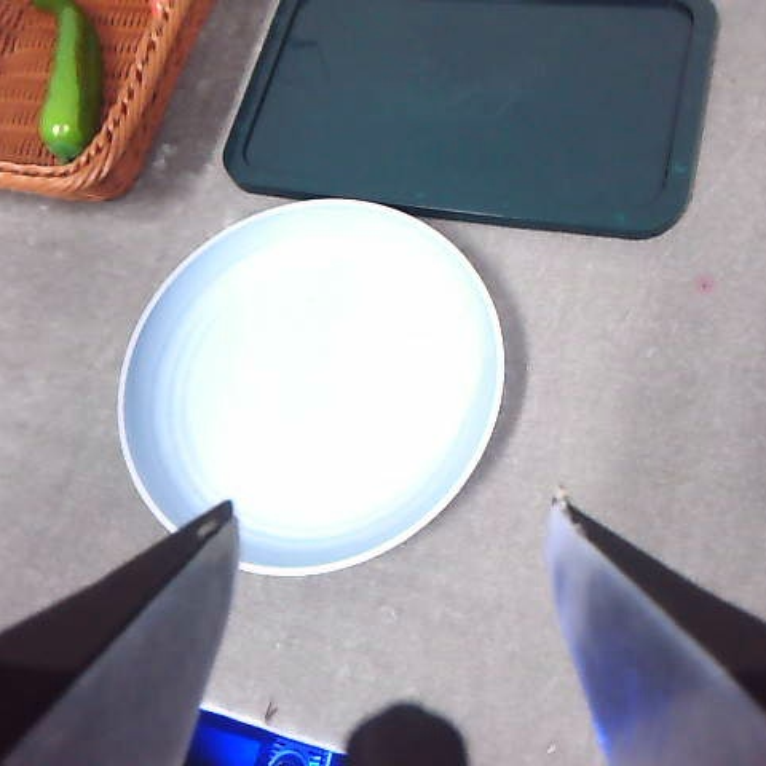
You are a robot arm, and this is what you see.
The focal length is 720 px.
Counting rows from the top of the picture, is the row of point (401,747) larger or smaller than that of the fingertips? Larger.
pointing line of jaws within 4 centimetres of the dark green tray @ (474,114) No.
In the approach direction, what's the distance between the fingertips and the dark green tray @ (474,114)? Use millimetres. 328
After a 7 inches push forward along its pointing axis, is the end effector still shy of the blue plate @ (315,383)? Yes.
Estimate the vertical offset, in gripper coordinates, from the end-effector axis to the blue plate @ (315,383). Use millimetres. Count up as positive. -67
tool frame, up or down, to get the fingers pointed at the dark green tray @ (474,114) up
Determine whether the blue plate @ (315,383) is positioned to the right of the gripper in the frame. No.
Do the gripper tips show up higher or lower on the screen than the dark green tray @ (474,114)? Lower.
